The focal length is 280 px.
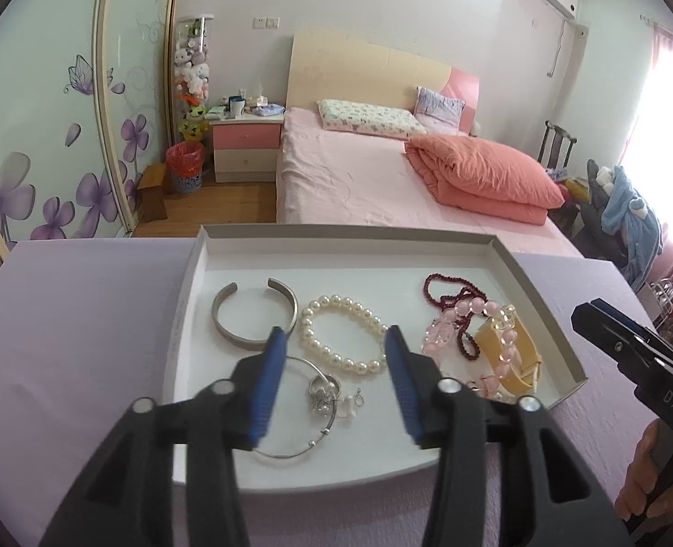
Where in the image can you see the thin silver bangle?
(292, 408)

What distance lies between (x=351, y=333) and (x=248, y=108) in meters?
1.807

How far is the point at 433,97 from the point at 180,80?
1739mm

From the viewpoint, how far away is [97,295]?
7.46 inches

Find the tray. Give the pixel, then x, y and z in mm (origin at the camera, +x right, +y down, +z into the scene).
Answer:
[187, 315], at (-108, 31, 182)

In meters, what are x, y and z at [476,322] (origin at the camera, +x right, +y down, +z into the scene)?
(0.134, 0.047, 0.241)

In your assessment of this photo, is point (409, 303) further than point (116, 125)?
No

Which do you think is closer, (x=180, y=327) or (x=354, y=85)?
(x=180, y=327)

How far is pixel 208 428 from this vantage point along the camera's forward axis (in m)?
0.058

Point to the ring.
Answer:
[324, 385]

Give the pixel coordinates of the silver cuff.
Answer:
[256, 315]

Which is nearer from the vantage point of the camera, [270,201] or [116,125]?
[116,125]

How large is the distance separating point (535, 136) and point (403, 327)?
3098 millimetres

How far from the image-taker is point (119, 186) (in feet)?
3.491

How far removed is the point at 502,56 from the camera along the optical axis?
1.506 metres

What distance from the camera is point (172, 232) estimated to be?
131.0cm

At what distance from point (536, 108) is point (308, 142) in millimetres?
2400

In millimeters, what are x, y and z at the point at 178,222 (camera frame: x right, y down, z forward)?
(-883, -277, 1369)

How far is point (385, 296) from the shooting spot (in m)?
0.247

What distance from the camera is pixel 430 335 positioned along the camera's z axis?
0.219 meters

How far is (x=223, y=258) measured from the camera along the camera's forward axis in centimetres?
24.2
